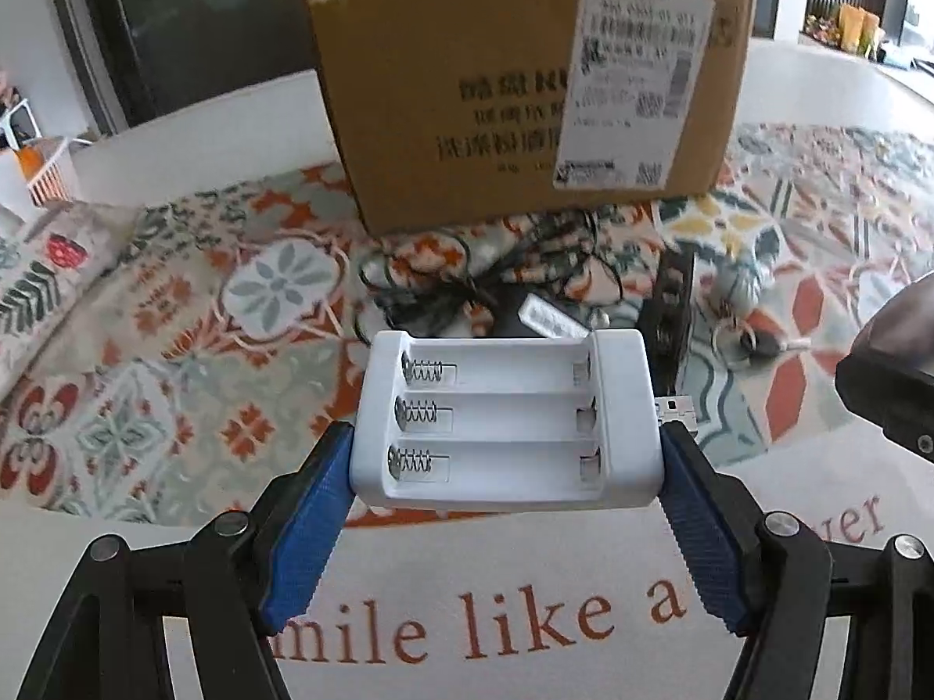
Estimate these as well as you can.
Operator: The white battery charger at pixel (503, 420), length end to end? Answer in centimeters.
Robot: 7.6 cm
